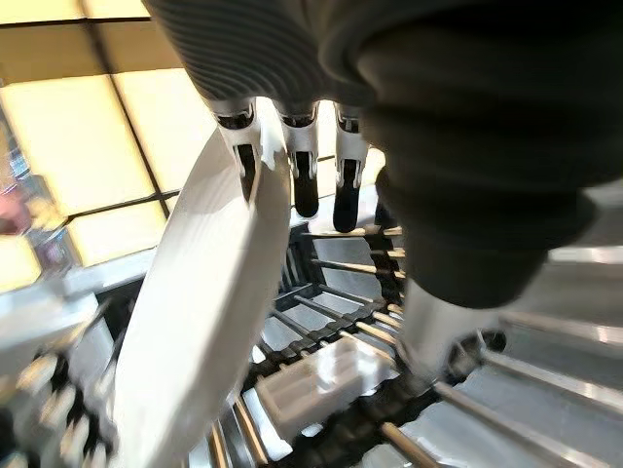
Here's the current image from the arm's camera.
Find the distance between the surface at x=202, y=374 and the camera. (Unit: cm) 9.9 cm
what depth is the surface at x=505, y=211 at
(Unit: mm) 56 mm
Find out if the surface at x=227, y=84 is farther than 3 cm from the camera Yes
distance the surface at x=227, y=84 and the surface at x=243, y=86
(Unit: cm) 0.4 cm
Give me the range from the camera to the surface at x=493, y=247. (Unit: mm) 62 mm
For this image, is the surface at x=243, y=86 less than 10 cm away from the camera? Yes
